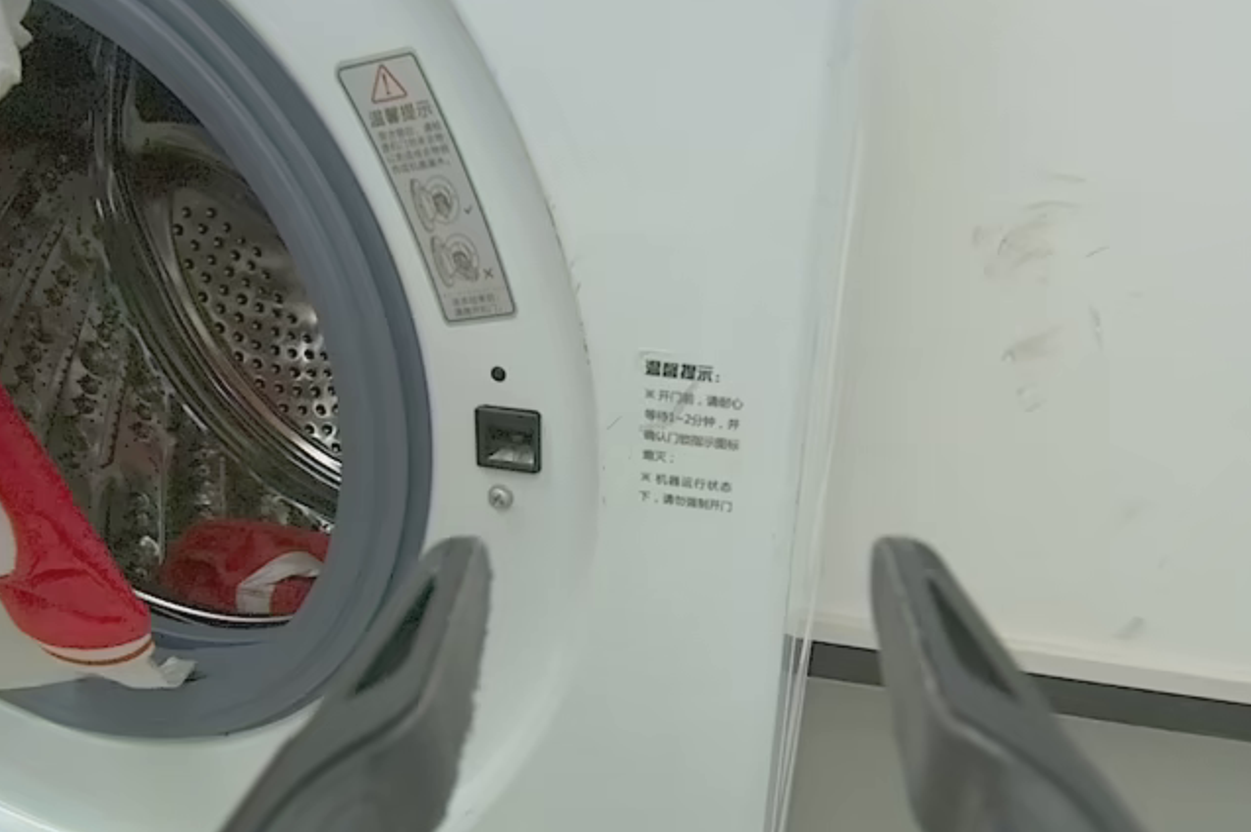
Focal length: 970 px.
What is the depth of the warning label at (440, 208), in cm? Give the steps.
True span ≈ 8.2 cm
Endpoints: (375, 60), (489, 319)
Span in pixels = sqrt((489 - 375)^2 + (319 - 60)^2) = 283 px
Distance = focal length * true span / span in pixels = 970 * 8.2 / 283 = 28.1 cm
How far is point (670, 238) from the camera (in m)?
0.268
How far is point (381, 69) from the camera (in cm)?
28.5
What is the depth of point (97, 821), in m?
0.471
